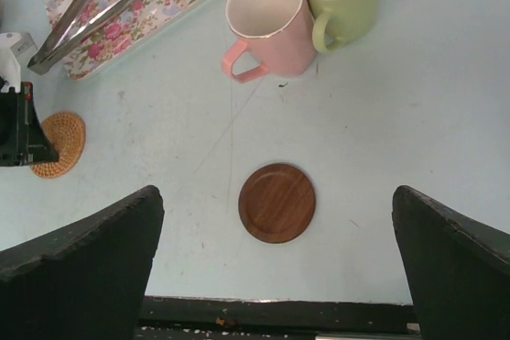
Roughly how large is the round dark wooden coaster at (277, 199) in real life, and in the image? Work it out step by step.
Real size ≈ 9.0 cm
Opposite edges: (277, 163), (277, 243)
Size in the image = 243 - 163 = 80 px
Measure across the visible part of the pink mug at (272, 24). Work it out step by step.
Real size ≈ 8.5 cm
Opposite edges: (230, 29), (312, 20)
Size in the image = sqrt((312 - 230)^2 + (29 - 20)^2) = 82 px
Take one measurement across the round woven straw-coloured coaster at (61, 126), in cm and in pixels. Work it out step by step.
Real size ≈ 9.8 cm
Opposite edges: (52, 178), (68, 112)
Size in the image = sqrt((68 - 52)^2 + (178 - 112)^2) = 68 px
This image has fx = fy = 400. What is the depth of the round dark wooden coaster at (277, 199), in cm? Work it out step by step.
Distance = focal length * real size / size in the image = 400 * 9.0 / 80 = 45.0 cm
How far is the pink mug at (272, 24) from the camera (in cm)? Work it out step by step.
Distance = focal length * real size / size in the image = 400 * 8.5 / 82 = 41.5 cm
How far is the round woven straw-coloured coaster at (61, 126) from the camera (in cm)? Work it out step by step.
Distance = focal length * real size / size in the image = 400 * 9.8 / 68 = 57.6 cm
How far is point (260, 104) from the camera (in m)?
0.494
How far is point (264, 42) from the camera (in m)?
0.388
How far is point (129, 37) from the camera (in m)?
0.585
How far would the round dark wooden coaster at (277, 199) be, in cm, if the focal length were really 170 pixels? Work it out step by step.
Distance = focal length * real size / size in the image = 170 * 9.0 / 80 = 19.1 cm
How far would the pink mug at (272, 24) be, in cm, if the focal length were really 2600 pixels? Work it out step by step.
Distance = focal length * real size / size in the image = 2600 * 8.5 / 82 = 269.5 cm
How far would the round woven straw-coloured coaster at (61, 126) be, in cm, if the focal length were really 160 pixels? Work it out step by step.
Distance = focal length * real size / size in the image = 160 * 9.8 / 68 = 23.1 cm
